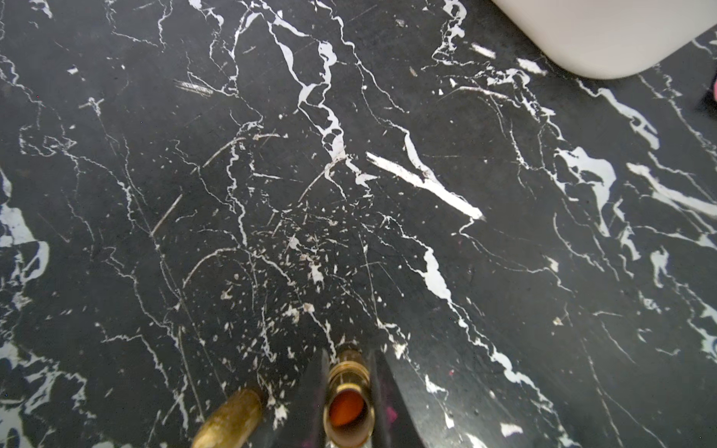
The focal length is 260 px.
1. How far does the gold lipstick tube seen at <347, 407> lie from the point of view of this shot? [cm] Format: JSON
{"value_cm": 7.9}
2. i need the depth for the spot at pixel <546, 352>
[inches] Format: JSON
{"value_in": 5.6}
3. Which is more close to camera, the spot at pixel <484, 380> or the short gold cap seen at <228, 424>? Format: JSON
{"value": "short gold cap seen at <228, 424>"}
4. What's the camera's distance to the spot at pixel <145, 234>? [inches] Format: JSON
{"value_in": 5.9}
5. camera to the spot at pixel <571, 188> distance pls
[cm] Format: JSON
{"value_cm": 16.5}
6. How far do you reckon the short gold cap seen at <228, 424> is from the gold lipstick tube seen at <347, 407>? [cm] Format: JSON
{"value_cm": 6.4}
